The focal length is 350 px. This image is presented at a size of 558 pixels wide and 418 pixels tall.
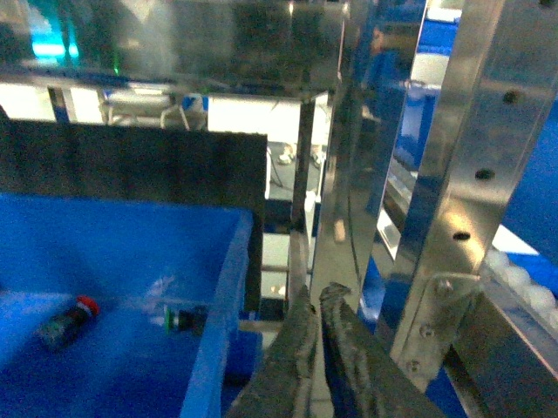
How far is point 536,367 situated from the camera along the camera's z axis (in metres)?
0.205

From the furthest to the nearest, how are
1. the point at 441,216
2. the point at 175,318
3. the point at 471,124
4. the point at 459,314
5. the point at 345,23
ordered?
the point at 175,318 → the point at 459,314 → the point at 441,216 → the point at 471,124 → the point at 345,23

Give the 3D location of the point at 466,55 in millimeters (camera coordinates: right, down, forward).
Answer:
(112, -98, 212)

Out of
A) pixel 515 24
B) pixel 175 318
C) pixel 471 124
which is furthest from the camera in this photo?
pixel 175 318

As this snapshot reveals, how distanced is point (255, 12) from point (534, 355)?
9.66 inches

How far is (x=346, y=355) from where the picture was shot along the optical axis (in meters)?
0.071

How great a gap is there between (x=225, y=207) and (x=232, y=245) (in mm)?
108

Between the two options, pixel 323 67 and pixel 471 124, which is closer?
pixel 323 67

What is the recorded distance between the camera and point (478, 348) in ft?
0.898

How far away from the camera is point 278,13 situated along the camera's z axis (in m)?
0.157

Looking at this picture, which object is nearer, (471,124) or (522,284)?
(471,124)

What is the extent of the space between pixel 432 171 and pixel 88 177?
45.6 cm

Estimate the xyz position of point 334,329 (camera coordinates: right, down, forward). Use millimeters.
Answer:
(11, 26, 79)

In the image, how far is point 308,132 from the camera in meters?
0.891

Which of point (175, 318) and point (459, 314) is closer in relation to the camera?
point (459, 314)

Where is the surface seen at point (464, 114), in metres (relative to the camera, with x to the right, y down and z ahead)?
(0.112, -0.063, 0.217)

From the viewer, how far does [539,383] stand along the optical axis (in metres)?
0.201

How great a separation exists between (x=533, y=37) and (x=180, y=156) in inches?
15.88

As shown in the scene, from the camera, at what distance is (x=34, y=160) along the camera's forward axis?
0.491m

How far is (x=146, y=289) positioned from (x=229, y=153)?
0.833 feet

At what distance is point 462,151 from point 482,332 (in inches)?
5.70

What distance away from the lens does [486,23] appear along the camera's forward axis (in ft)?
0.635

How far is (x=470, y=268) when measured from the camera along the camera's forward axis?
27.4 centimetres
